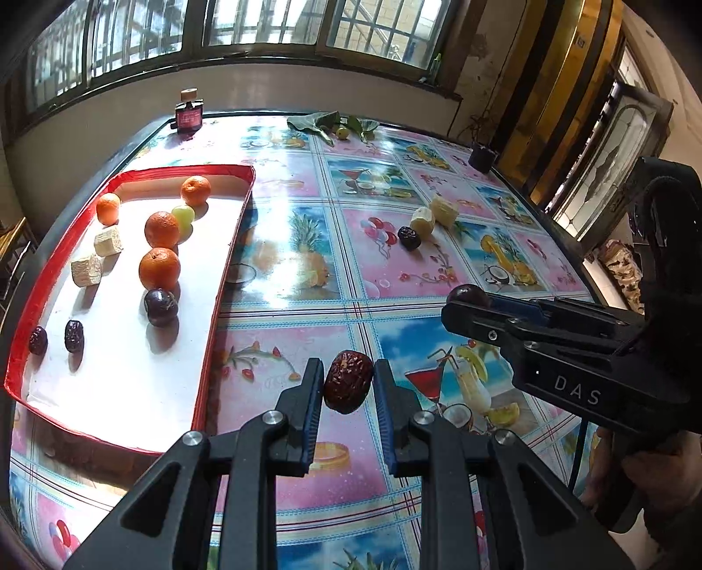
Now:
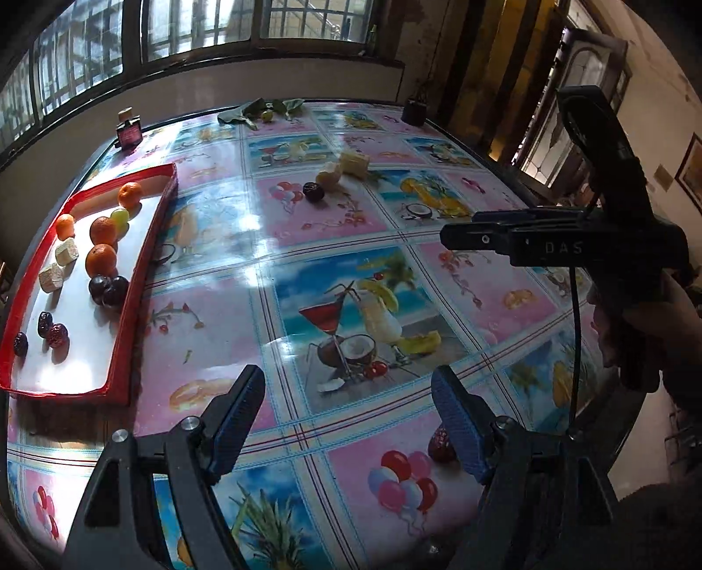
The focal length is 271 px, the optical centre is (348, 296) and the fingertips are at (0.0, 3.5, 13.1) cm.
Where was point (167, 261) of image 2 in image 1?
[246, 287]
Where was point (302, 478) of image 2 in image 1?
[408, 539]
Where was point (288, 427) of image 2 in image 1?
[399, 494]
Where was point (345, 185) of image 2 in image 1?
[435, 235]
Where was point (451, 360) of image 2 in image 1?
[526, 431]
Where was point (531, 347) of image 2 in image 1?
[579, 420]
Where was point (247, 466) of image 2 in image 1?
[355, 533]
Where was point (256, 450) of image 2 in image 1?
[367, 517]
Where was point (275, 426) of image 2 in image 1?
[386, 494]
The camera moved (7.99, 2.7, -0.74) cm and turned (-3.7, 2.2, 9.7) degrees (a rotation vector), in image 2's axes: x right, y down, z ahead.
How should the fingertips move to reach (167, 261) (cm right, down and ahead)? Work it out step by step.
Match in image 1: (246, 287)
Lens distortion: too large to triangulate
Depth ≈ 21.4 cm
Right of the camera ≈ -17.2 cm
Down from the camera ≈ -3.3 cm
Offset = (right, down, depth) - fingertips = (-17.2, -3.3, 21.4) - (0.0, 3.5, 13.1) = (-17.2, -6.8, 8.3) cm
Between the fingers? no
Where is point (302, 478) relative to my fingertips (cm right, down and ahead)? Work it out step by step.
Match in image 1: (408, 539)
Lens distortion: too large to triangulate
Depth ≈ 12.6 cm
Right of the camera ≈ -2.6 cm
Down from the camera ≈ 10.2 cm
Offset = (right, down, depth) - fingertips = (-2.6, 10.2, 12.6) - (0.0, 3.5, 13.1) = (-2.6, 6.7, -0.5) cm
Between the fingers? no
